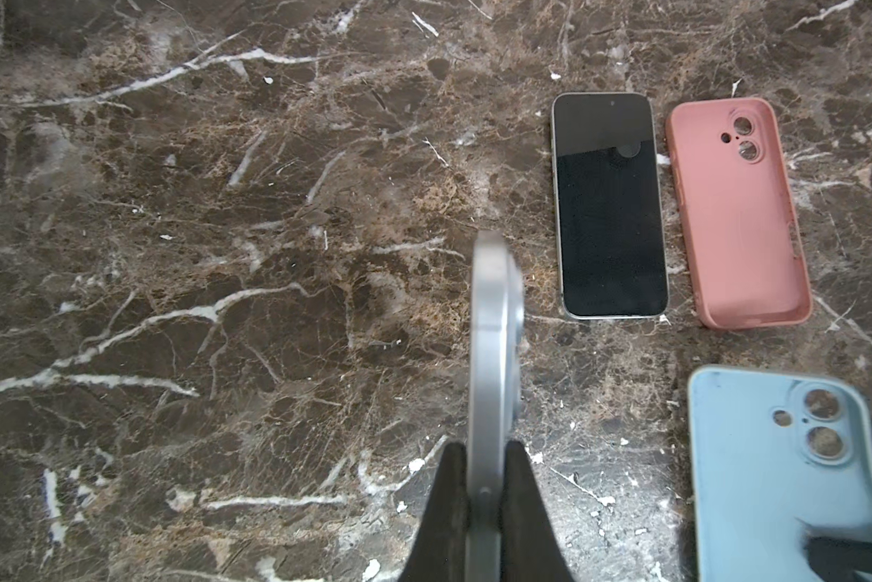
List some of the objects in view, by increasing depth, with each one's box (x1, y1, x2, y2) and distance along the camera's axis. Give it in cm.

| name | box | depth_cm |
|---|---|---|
| black smartphone | [551, 93, 668, 318] | 23.8 |
| pink phone case | [666, 98, 812, 330] | 24.5 |

